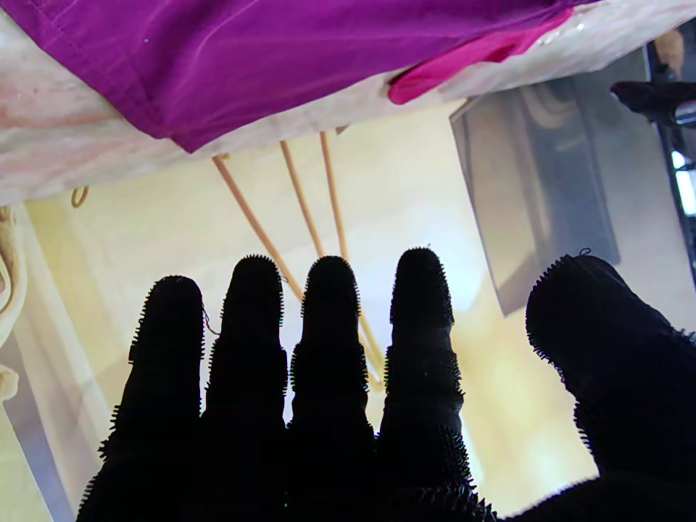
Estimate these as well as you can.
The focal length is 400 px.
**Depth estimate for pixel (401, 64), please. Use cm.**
39.1 cm

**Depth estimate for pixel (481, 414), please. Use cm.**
67.1 cm

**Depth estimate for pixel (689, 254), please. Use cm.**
95.6 cm

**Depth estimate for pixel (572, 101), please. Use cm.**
82.6 cm

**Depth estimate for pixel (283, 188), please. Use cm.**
56.5 cm

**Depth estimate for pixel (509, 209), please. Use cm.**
74.5 cm

